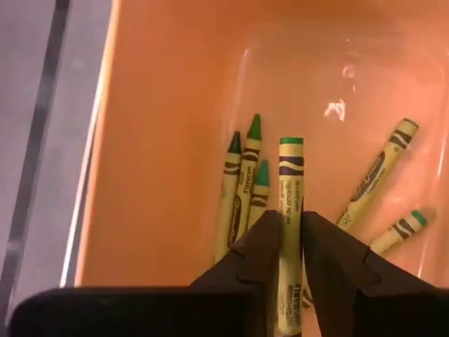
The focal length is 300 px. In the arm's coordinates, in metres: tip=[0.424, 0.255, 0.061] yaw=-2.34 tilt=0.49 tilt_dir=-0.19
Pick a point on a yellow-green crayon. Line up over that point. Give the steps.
Yellow-green crayon: pixel (288, 211)
Spot straight below the gripper: (310, 212)
Offset right in the picture ≈ -0.001 m
Offset up in the picture ≈ 0.005 m
Picture right, in the arm's axes = (cos(yaw), sin(yaw)) = (cos(-2.34), sin(-2.34)) = (-0.696, -0.718)
Picture up, in the arm's axes = (-sin(yaw), cos(yaw)) = (0.718, -0.696)
Move = offset right · picture right + offset up · picture up = -0.001 · (-0.696, -0.718) + 0.005 · (0.718, -0.696) = (0.004, -0.003) m
Target = tip + move = (0.424, 0.255) + (0.004, -0.003) = (0.428, 0.252) m
Length of the move = √(0.004² + (-0.003)²) = 0.005 m
Lined up before moving (within 0.02 m)? 0.005 < 0.02, so yes
